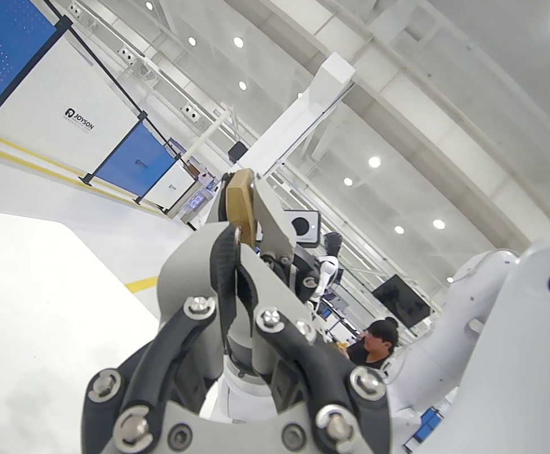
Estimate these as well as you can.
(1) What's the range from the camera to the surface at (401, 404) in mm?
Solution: 502 millimeters.
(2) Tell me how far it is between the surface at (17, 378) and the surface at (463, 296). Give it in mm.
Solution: 668 millimeters.
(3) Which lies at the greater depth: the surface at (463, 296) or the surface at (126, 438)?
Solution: The surface at (463, 296).
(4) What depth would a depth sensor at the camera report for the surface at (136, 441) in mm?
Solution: 57 millimeters.
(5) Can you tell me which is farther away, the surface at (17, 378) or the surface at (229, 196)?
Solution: The surface at (17, 378).
